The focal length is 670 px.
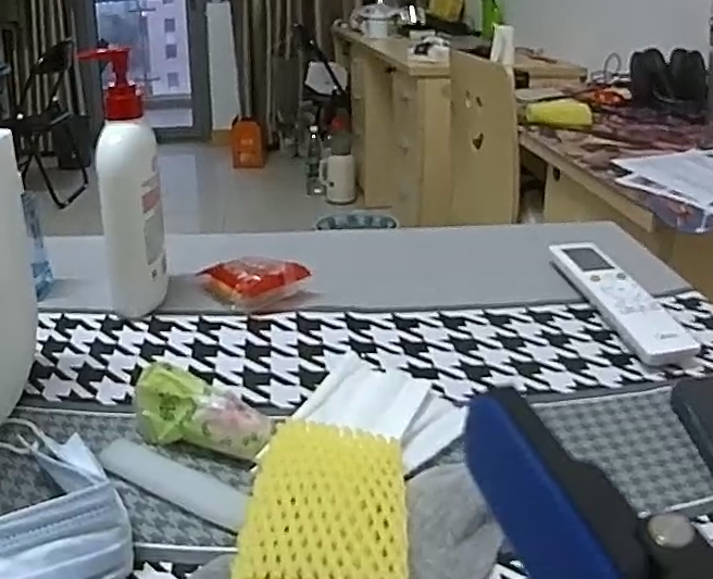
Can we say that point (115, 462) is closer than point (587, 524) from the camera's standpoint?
No

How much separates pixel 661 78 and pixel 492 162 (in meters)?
0.433

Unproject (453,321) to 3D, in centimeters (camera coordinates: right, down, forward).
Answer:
(7.4, 2.4, 49.9)

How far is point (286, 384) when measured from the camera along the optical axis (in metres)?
0.420

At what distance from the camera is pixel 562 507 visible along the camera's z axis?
0.087 meters

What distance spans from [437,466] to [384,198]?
247.6 cm

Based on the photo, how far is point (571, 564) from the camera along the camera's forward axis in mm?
82

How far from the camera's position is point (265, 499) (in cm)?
28.1

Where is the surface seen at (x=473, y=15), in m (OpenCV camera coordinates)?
(0.589, -1.232, 2.891)

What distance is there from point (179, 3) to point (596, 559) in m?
4.151

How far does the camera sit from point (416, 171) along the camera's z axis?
201.3 cm

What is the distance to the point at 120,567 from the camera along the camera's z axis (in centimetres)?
26.0

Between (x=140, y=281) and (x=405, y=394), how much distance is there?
214mm

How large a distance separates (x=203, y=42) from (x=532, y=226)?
11.688ft

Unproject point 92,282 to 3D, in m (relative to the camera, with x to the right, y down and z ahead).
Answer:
(-0.221, -0.003, 0.532)

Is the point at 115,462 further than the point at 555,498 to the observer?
Yes

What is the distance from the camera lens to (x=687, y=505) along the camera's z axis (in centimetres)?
31.6

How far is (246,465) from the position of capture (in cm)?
34.8

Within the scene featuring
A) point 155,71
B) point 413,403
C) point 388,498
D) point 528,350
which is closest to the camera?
point 388,498

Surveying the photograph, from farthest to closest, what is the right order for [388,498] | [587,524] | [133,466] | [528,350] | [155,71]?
1. [155,71]
2. [528,350]
3. [133,466]
4. [388,498]
5. [587,524]

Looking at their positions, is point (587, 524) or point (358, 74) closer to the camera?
point (587, 524)

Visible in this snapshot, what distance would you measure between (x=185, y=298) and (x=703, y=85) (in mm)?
1217

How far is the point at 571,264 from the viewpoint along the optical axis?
55.1 cm
